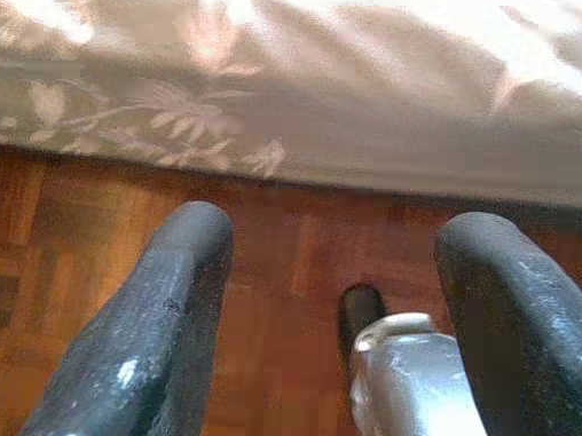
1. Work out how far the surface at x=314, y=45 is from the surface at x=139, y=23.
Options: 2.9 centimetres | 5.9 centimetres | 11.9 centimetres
11.9 centimetres
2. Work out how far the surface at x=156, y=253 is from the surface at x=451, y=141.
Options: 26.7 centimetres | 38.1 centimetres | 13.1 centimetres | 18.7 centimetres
26.7 centimetres
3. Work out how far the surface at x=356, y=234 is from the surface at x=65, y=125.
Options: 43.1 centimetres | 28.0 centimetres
43.1 centimetres
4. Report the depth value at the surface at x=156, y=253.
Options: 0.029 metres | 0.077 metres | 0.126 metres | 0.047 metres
0.077 metres
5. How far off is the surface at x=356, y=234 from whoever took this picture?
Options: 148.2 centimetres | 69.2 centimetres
69.2 centimetres
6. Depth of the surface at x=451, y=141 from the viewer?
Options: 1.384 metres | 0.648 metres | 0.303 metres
0.303 metres
